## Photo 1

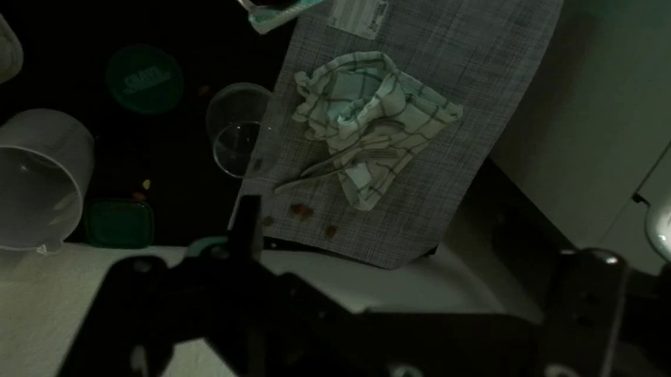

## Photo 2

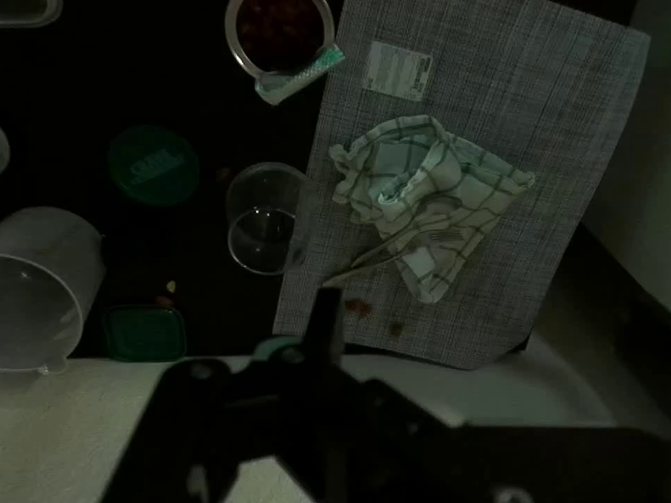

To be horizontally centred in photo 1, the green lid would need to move right.
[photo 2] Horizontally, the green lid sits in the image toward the left.
